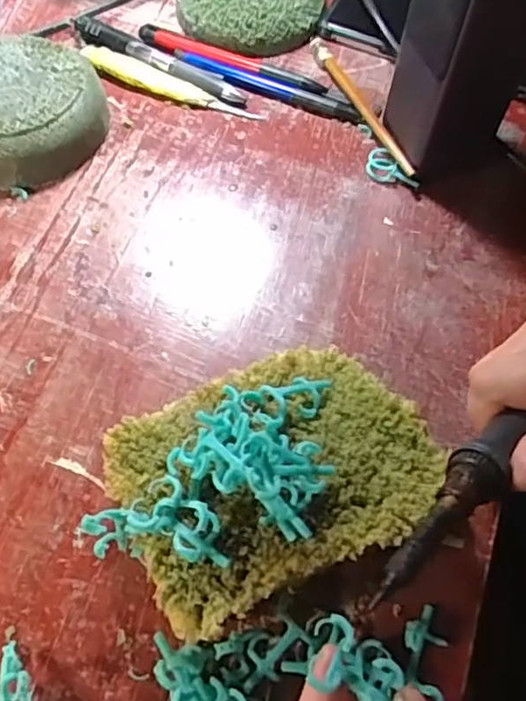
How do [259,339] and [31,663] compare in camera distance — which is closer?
[31,663]

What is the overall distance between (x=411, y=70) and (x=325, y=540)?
256 mm

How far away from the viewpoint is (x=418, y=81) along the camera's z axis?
0.347m

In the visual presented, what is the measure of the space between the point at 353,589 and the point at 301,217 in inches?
8.08

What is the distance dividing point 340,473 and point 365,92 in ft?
0.922

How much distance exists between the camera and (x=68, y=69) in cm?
38.1

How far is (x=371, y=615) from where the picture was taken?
0.277m

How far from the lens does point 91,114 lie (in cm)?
38.2

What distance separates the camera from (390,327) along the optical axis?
1.134 ft

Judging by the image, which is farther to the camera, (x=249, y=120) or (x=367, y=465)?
(x=249, y=120)

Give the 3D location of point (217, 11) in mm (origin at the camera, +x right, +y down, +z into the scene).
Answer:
(-32, -237, 434)

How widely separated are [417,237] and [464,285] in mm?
40

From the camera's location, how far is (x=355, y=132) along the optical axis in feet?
1.345

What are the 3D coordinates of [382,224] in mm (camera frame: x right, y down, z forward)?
(71, -75, 377)

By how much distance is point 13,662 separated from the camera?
26.2 cm

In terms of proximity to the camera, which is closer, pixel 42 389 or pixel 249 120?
pixel 42 389

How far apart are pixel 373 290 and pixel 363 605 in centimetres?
16.2

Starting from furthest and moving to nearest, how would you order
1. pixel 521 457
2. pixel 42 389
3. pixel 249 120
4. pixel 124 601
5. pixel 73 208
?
pixel 249 120 → pixel 73 208 → pixel 42 389 → pixel 124 601 → pixel 521 457

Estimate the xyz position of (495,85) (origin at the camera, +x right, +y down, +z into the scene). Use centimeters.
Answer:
(12.7, -14.5, 34.4)

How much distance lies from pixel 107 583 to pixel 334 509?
10.5cm

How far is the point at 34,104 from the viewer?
0.367 m

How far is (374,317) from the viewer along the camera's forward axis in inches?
13.69

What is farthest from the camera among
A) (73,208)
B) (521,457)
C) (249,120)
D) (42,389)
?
(249,120)
